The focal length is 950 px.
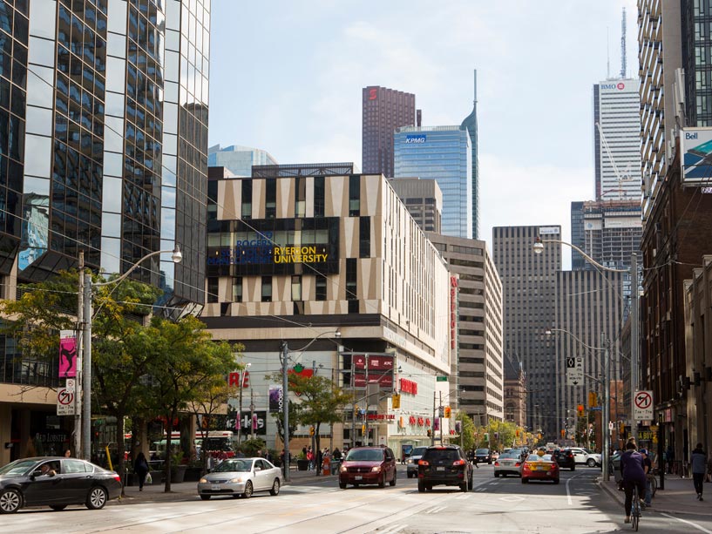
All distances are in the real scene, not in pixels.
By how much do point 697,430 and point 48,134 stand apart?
1619 inches

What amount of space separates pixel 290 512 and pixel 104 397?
1494cm

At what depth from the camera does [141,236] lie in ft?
187

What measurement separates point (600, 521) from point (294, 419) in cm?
5621

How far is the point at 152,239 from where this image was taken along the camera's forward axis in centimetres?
5822

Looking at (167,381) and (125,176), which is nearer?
(167,381)

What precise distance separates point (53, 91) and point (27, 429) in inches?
717

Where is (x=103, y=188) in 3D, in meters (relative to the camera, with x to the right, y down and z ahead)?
(-14.33, -4.45, 53.66)

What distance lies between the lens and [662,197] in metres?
75.6

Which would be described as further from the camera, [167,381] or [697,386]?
[697,386]

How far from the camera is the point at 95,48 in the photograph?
5369cm

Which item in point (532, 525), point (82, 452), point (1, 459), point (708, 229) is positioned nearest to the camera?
point (532, 525)

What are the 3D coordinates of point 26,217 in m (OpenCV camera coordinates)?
(-16.02, -2.42, 46.01)

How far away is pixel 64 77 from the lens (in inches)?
1977

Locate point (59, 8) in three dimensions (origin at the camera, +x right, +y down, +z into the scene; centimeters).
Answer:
(-1560, -1363, 4982)

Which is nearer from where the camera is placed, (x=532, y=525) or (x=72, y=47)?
(x=532, y=525)

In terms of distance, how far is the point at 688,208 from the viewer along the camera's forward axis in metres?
67.0

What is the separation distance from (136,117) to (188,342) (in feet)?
77.5

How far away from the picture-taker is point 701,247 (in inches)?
2625

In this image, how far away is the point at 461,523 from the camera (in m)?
21.4

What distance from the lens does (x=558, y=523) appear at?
71.4 feet

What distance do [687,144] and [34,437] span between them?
161ft

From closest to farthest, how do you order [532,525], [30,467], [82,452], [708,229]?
1. [532,525]
2. [30,467]
3. [82,452]
4. [708,229]
